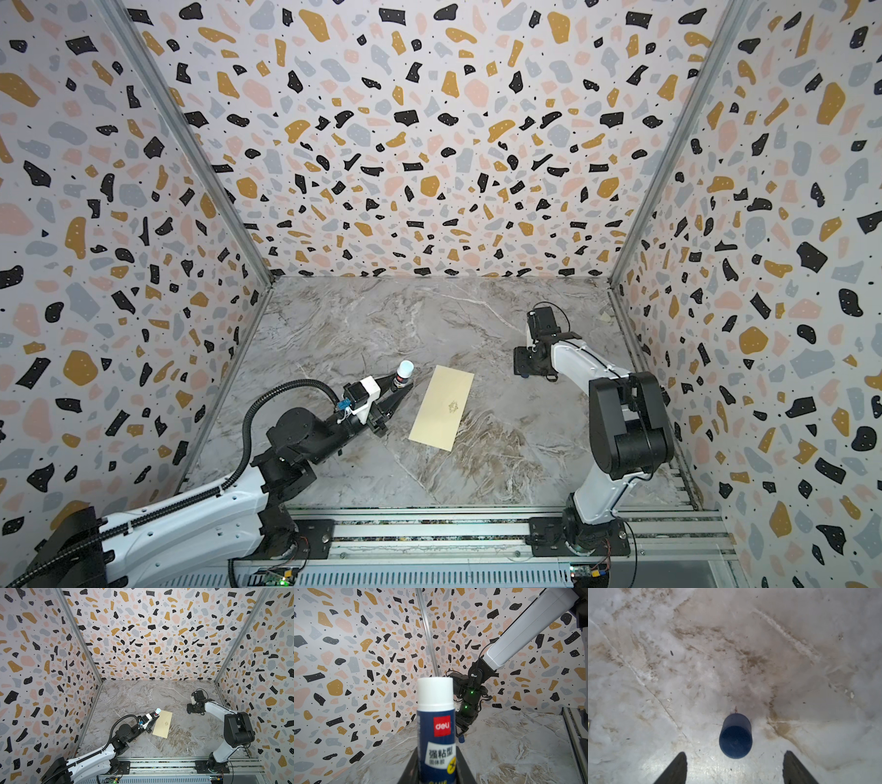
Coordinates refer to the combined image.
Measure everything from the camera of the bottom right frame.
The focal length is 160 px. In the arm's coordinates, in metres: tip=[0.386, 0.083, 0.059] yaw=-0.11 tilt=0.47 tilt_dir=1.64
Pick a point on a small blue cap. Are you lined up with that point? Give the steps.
Small blue cap: pixel (736, 737)
Going straight down, the gripper lands at: (736, 745)
Error right in the picture ≈ -0.001 m
Error up in the picture ≈ 0.005 m
Picture right, in the arm's axes = (cos(yaw), sin(yaw)) = (cos(-0.11), sin(-0.11)) = (0.994, -0.110)
Picture up, in the arm's axes = (-sin(yaw), cos(yaw)) = (0.110, 0.994)
Move = error right · picture right + error up · picture up = -0.001 · (0.994, -0.110) + 0.005 · (0.110, 0.994) = (0.000, 0.005) m
Target = tip + move = (0.386, 0.083) + (0.000, 0.005) = (0.386, 0.088) m
Distance to move = √(0.000² + 0.005²) = 0.005 m
Lined up (within 0.02 m)? 0.005 < 0.02, so yes
